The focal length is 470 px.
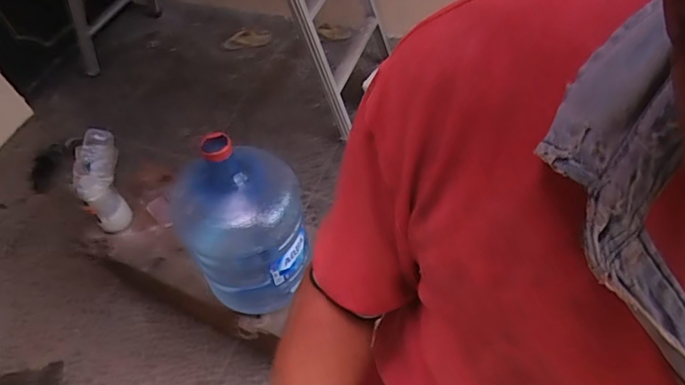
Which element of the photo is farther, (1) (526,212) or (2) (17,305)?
(2) (17,305)

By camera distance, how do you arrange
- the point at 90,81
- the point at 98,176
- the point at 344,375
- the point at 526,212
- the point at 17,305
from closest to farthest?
the point at 526,212
the point at 344,375
the point at 98,176
the point at 17,305
the point at 90,81

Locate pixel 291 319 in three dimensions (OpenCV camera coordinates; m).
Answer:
(-0.044, 0.109, 0.404)

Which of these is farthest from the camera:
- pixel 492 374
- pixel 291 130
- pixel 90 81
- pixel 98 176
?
pixel 90 81

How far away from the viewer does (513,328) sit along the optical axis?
8.78 inches

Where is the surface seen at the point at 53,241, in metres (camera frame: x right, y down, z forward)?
(-1.033, 0.177, 1.677)

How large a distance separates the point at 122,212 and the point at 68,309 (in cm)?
54.8

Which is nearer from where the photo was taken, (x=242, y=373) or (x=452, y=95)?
(x=452, y=95)

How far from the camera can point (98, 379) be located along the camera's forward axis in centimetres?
142.3

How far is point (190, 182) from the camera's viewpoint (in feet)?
3.19

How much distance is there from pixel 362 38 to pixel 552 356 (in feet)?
6.02

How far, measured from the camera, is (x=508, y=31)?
20.6cm

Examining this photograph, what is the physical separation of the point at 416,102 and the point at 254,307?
0.95 meters

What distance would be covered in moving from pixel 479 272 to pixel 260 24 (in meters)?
2.25

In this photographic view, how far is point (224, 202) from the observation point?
34.97 inches

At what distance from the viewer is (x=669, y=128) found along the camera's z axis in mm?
157

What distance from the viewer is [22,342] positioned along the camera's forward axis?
1.50 metres

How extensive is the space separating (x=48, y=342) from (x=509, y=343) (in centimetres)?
167.7

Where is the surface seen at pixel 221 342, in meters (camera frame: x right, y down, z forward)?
(-0.377, 0.465, 1.456)

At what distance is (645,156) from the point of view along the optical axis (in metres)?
0.16

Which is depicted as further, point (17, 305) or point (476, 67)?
point (17, 305)

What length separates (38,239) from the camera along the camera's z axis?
5.562ft

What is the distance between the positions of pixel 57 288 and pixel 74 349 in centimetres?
24.1
